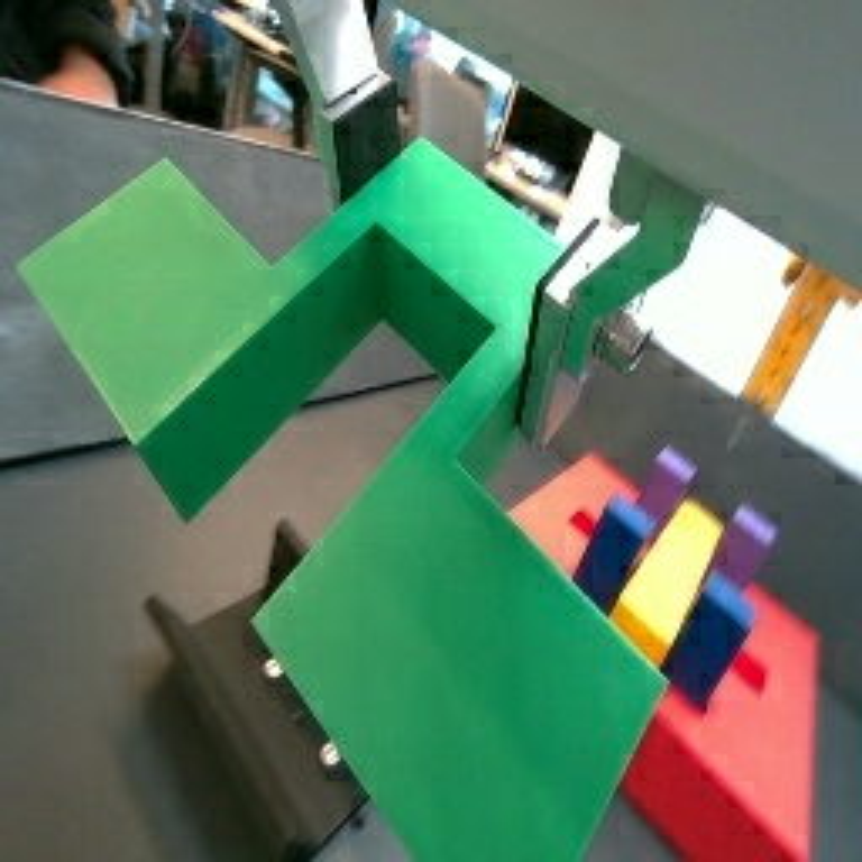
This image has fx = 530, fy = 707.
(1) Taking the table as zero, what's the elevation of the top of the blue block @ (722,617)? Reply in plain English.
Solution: It reaches 111 mm.
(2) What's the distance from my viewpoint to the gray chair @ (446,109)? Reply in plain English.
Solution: I'd say 1763 mm.
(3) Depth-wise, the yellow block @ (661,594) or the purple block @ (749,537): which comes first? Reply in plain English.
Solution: the yellow block
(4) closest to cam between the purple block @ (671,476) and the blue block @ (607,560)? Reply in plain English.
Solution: Should be the blue block.
